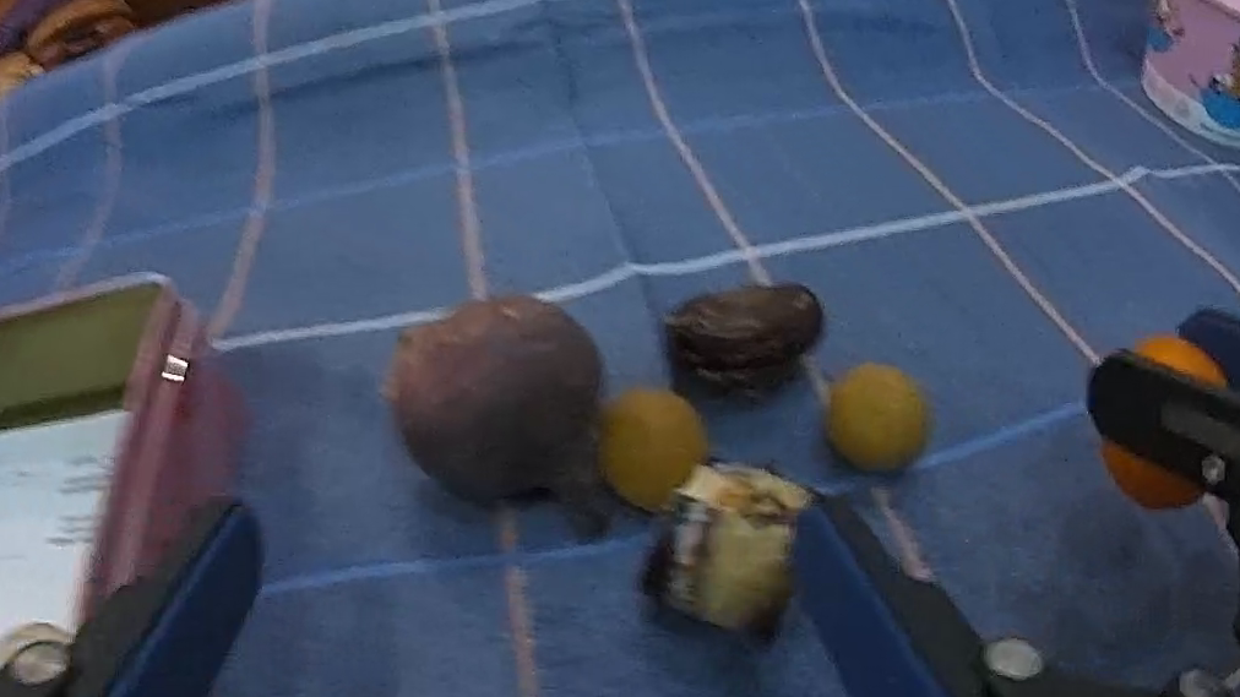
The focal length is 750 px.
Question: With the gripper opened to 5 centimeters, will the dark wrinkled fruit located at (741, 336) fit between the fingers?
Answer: yes

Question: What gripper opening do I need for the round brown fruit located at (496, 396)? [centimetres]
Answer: approximately 4.7 centimeters

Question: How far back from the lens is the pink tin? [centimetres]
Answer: approximately 15.5 centimeters

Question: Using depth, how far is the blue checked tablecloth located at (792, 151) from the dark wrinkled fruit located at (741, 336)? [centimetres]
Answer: approximately 13.7 centimeters

